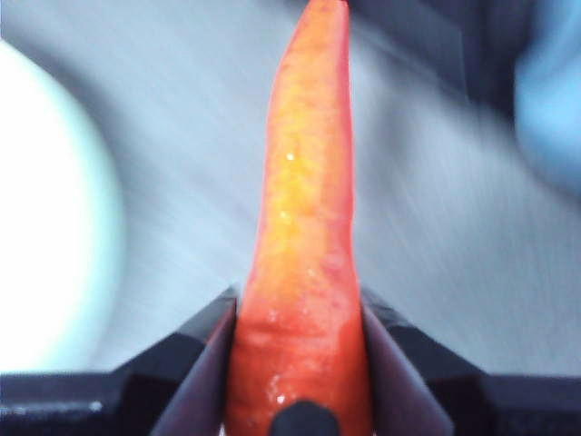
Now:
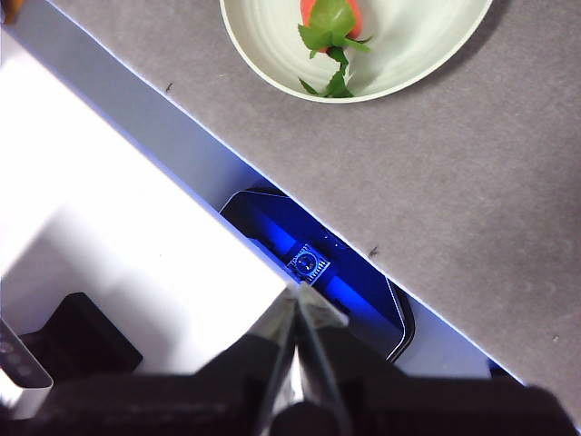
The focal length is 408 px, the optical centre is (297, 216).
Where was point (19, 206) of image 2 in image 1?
out of view
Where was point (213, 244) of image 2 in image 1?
out of view
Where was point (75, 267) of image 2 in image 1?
out of view
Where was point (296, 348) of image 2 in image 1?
on the gripper
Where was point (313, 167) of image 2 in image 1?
out of view
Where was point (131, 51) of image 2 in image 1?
out of view
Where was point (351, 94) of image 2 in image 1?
out of view
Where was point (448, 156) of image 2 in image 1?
out of view
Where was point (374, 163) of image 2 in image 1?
out of view
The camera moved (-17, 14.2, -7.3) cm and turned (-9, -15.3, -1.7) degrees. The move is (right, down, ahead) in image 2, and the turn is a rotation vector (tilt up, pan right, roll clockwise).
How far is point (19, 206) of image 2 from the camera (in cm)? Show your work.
In image 1: out of view, so can't triangulate
Depth ≈ 39.7 cm
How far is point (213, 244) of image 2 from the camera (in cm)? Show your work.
In image 1: out of view, so can't triangulate
Depth ≈ 33.7 cm
